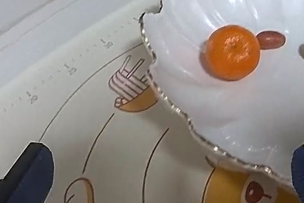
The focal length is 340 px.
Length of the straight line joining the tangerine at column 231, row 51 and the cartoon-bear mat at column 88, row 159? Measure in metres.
0.15 metres
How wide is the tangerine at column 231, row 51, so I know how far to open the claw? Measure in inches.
About 2 inches.
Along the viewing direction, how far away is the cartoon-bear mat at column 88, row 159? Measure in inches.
Looks like 10 inches.
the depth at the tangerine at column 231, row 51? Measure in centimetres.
About 28 centimetres.
